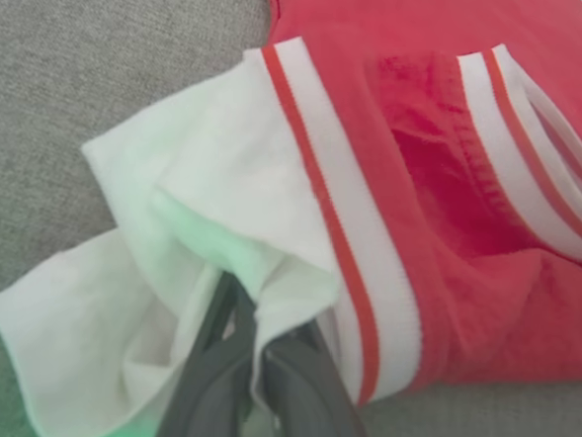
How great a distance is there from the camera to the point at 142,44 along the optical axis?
13.5 centimetres

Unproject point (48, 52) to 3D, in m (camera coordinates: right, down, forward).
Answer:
(-0.063, -0.043, 0.121)

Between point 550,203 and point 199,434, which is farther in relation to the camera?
point 550,203

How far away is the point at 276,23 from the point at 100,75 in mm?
62

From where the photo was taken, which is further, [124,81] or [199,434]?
[124,81]

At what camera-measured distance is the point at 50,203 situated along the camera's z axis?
10.7 cm

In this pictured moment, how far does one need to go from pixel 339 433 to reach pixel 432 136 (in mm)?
91

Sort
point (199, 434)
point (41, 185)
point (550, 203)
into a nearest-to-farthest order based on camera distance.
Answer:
point (199, 434), point (41, 185), point (550, 203)

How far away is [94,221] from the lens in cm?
11.0

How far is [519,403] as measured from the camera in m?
0.14

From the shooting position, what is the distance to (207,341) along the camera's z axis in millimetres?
76

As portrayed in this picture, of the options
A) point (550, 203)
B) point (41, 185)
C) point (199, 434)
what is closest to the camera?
point (199, 434)

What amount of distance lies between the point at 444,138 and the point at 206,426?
0.325ft

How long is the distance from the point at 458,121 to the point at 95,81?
97 mm

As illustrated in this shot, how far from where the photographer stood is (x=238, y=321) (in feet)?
0.26

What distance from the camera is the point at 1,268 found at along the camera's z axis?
0.323 feet

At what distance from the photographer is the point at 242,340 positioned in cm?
7.6

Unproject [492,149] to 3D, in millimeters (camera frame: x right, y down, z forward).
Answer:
(54, -18, 132)

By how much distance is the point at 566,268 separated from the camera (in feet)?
0.44

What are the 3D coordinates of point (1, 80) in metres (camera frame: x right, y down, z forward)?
(-0.070, -0.033, 0.113)

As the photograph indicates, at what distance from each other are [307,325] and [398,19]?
0.458ft

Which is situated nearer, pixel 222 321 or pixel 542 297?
pixel 222 321

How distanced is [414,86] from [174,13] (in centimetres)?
7.5
